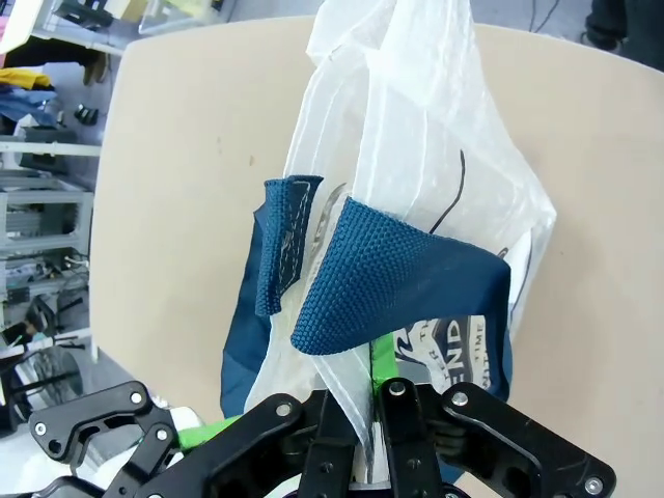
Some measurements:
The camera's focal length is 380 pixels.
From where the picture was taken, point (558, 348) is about 0.305 metres away.
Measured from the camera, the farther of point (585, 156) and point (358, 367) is point (585, 156).
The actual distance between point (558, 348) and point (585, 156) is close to 0.182 metres.
